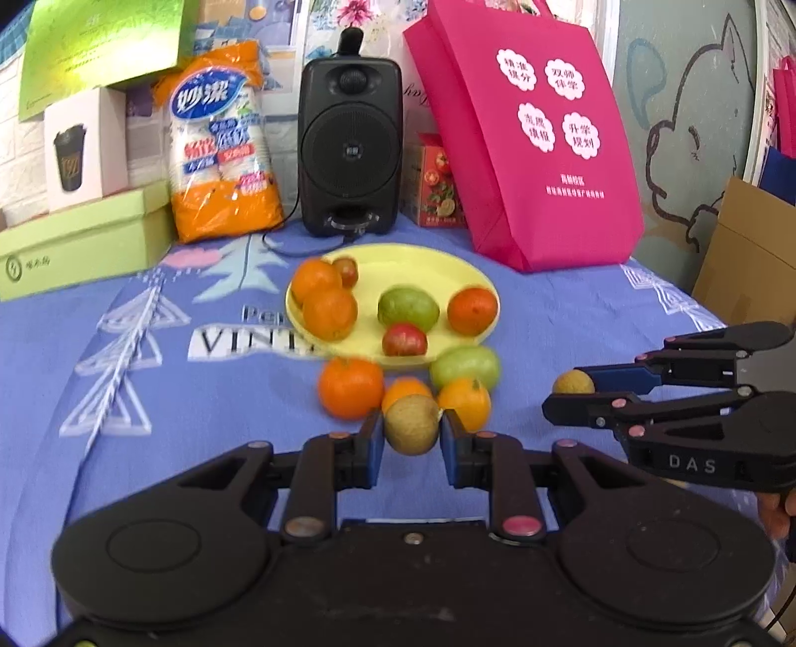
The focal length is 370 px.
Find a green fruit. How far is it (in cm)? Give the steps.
Location: (465, 366)
Opposite edges: (429, 367), (501, 368)
Apparent size = sqrt((501 - 429)^2 + (368 - 367)^2) = 72 px
Actual size ≈ 4.6 cm
Depth = focal length * actual size / apparent size = 370 * 4.6 / 72 = 23.6 cm
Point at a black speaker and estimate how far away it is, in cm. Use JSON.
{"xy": [349, 150], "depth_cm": 39.8}
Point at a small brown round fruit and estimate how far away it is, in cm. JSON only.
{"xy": [412, 424], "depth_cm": 14.2}
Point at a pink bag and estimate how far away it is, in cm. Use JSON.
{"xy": [538, 140], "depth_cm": 41.3}
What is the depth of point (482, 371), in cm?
22.8
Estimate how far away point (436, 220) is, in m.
0.49
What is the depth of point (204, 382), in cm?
22.3
